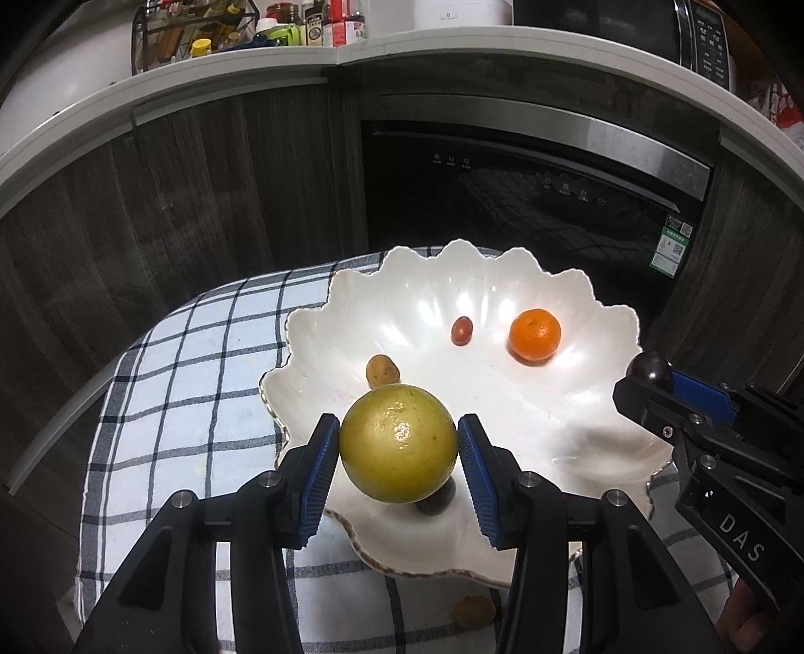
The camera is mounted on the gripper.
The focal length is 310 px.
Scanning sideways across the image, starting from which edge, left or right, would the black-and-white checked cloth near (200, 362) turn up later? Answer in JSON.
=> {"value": "right"}
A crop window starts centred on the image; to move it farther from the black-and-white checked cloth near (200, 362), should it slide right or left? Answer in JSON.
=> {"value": "right"}
